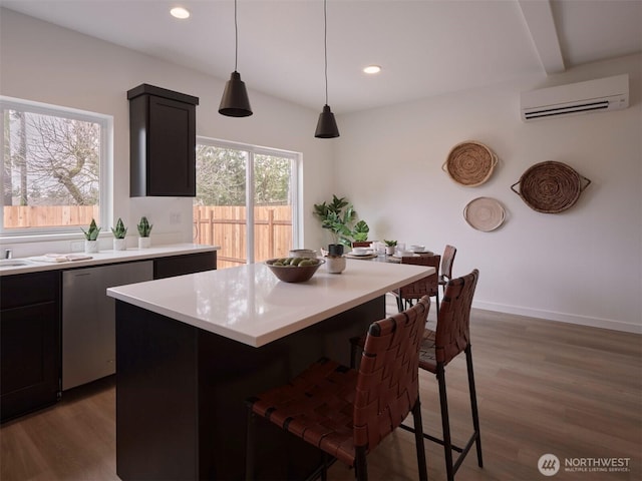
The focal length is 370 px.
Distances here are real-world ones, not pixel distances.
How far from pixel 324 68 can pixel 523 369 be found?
11.0 ft

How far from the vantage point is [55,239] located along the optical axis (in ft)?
9.66

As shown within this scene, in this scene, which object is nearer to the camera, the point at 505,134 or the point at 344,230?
the point at 505,134

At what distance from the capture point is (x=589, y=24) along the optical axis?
304cm

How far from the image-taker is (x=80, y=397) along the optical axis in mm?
2557

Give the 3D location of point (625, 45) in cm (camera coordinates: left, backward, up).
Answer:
(-283, -345, 181)

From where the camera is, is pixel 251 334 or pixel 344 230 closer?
pixel 251 334

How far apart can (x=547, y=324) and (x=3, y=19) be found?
5540 mm

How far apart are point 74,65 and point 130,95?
44 centimetres

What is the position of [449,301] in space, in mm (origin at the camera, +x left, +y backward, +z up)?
(-540, -1556, -254)

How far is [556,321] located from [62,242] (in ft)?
16.2

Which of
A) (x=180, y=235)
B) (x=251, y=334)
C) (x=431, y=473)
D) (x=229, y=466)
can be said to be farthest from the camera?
(x=180, y=235)

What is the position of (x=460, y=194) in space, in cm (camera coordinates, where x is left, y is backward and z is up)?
(-178, -471, 58)

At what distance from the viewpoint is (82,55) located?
304 cm

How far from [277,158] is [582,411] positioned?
13.8 ft

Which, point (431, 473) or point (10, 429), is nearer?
point (431, 473)

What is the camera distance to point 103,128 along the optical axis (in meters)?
3.30

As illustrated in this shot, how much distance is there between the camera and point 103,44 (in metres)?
3.16

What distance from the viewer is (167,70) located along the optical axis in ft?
11.9

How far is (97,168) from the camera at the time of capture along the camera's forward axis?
3285 millimetres

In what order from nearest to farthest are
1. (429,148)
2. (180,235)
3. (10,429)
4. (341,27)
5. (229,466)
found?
(229,466) → (10,429) → (341,27) → (180,235) → (429,148)

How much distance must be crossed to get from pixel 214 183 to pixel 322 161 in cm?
203

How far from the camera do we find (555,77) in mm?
4043
